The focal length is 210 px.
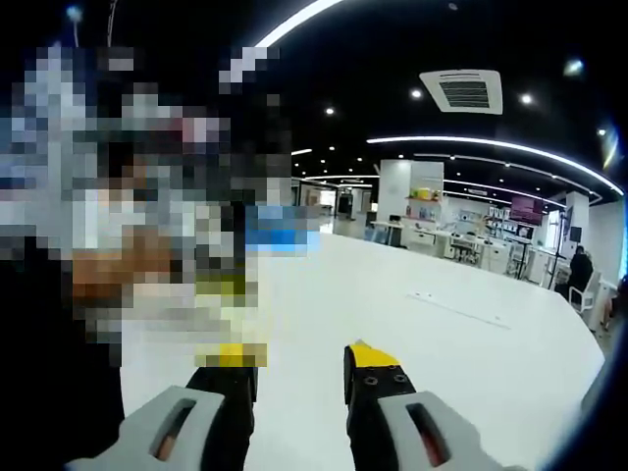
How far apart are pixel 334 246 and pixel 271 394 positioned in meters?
0.874

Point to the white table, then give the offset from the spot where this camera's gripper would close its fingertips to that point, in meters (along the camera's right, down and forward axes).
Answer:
(442, 353), offset (0.204, 0.114, 0.115)

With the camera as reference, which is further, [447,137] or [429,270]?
[447,137]

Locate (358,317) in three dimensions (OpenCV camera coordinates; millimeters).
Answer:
(101, 136, 371)

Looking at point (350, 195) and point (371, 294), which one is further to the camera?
point (350, 195)

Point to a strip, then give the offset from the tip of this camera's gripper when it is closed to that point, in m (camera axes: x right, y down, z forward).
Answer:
[459,309], offset (0.361, 0.097, 0.255)

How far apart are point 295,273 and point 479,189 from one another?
6886 millimetres

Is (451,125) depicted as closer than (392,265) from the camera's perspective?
No

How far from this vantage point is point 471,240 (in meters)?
2.317

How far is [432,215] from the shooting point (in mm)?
3466

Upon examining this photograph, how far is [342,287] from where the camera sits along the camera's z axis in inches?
20.10

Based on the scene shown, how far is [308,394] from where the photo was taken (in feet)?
0.618

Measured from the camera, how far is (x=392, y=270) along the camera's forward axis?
26.92 inches

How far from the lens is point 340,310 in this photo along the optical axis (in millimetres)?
396

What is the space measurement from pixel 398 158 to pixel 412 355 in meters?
5.780

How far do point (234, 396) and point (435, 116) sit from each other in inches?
152.57

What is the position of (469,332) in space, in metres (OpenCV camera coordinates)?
(0.321, 0.168, 0.286)

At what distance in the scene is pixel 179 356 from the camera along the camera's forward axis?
21.1cm

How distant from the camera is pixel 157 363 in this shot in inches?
7.27
